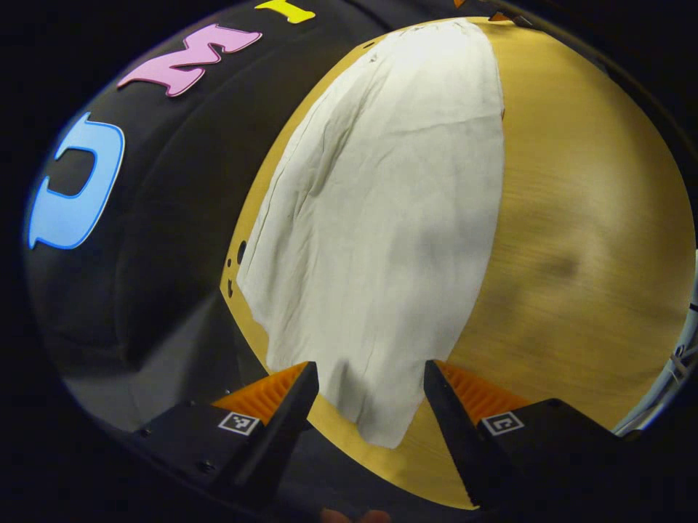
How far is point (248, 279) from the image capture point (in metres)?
0.396

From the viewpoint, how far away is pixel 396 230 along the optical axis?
17.8cm

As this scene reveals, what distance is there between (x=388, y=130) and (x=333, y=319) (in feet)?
0.743

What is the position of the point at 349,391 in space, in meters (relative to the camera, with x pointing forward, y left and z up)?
(0.178, 0.003, -0.132)

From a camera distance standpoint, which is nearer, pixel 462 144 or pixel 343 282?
pixel 462 144

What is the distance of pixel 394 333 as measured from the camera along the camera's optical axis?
159 mm

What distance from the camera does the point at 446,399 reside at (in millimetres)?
92

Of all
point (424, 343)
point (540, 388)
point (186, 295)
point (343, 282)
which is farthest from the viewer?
point (186, 295)

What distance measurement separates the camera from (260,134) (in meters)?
0.513

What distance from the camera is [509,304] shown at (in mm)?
110

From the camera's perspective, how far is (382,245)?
186 mm

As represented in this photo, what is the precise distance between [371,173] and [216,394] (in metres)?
0.666

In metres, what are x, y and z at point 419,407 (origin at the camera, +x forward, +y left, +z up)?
(0.130, -0.048, -0.118)

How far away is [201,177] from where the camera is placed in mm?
440

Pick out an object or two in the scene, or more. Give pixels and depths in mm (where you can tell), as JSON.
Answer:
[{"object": "table", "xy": [584, 217]}, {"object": "trousers", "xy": [387, 217], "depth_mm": 188}]

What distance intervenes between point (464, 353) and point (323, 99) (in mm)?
515

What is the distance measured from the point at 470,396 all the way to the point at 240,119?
71.5cm

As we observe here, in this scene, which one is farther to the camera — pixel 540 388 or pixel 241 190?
pixel 241 190
